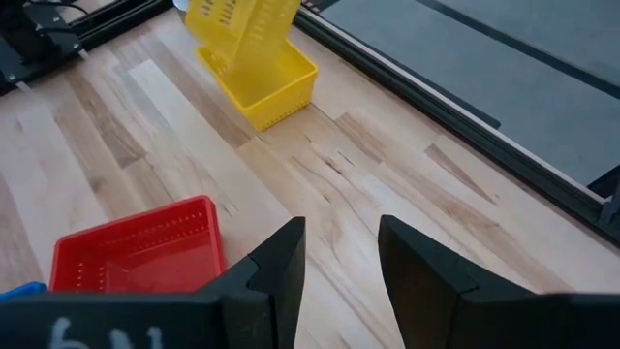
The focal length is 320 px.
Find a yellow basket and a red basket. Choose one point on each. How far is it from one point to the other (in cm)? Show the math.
Yellow basket: at (281, 77), depth ~ 48.1 cm
Red basket: at (151, 252), depth ~ 35.1 cm
Gap in the image plane ~ 27.0 cm
Depth gap = 48.1 - 35.1 = 13.0 cm
Total distance = sqrt(gap in the image plane**2 + depth gap**2) = sqrt(27.0**2 + 13.0**2) = 30.0 cm
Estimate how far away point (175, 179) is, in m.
0.41
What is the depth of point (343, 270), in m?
0.34
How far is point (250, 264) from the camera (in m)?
0.07
